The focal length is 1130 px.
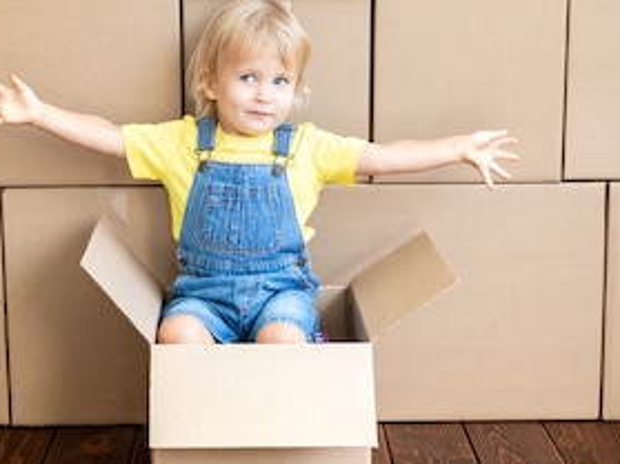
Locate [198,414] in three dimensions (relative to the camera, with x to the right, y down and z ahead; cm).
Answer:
(-16, 26, 164)

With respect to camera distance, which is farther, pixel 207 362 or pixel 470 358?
pixel 470 358

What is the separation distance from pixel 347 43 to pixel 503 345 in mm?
618

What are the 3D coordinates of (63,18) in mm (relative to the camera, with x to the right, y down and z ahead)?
(-425, -368, 1920)

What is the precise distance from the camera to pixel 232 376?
1647mm

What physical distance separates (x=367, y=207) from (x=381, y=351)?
271 mm

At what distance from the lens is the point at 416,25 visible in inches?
77.2

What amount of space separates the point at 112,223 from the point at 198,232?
202 mm

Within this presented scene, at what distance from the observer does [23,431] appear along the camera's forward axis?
206 cm

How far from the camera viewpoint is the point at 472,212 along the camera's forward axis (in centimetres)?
204

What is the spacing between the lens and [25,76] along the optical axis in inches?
76.1

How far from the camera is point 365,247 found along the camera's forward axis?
204 cm

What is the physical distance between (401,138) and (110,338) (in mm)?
636

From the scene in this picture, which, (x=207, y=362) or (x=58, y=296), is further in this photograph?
(x=58, y=296)

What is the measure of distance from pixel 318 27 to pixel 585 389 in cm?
82

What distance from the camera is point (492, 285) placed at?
81.3 inches

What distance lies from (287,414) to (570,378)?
689 millimetres

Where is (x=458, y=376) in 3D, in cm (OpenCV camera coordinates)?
(27, 26, 210)

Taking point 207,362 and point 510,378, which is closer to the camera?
point 207,362

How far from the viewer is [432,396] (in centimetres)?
210

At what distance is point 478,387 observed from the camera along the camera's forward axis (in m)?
2.11
